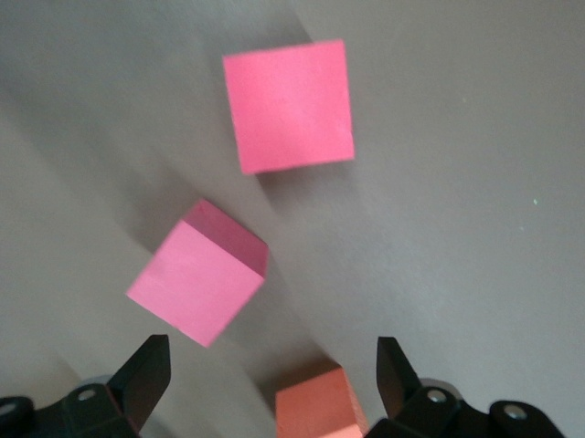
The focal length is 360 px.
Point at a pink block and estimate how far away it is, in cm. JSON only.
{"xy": [206, 269], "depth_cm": 20.6}
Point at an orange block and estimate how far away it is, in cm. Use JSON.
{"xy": [322, 408], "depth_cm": 26.7}
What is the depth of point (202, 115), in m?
0.237
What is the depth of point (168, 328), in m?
0.280
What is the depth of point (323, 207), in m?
0.259
